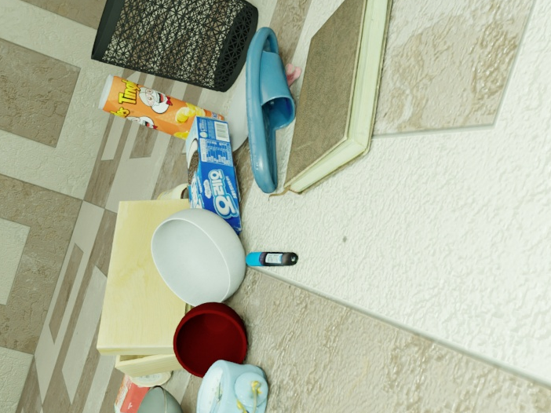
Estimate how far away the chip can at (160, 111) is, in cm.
124.9
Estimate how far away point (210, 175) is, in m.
1.038
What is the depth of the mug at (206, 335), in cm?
88.2
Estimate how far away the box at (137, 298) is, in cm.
105.1
